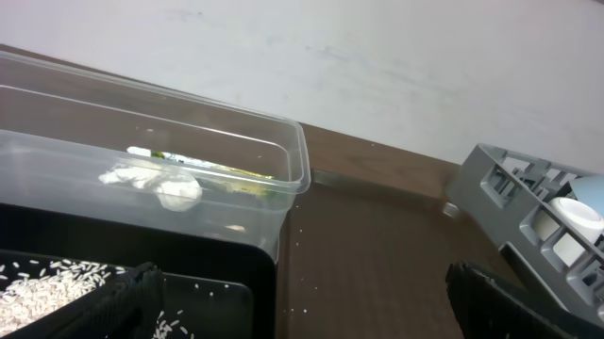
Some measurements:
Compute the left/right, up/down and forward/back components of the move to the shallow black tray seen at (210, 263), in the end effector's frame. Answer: 3.1 inches to the left, then 4.5 inches down, then 5.1 inches forward
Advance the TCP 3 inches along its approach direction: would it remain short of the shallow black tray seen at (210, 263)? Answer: yes
